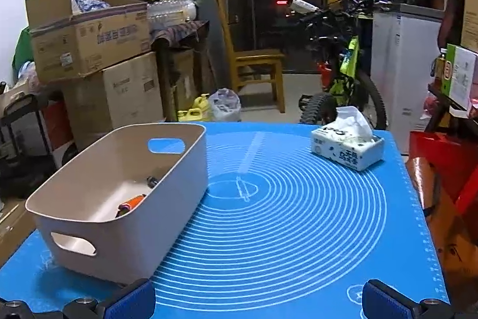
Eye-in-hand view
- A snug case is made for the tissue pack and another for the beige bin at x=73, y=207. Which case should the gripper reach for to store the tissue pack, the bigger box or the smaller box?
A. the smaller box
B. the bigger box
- A.
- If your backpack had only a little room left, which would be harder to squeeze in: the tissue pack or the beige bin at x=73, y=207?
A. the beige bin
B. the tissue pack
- A.
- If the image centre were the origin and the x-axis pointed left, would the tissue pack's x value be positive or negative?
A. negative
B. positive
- A.
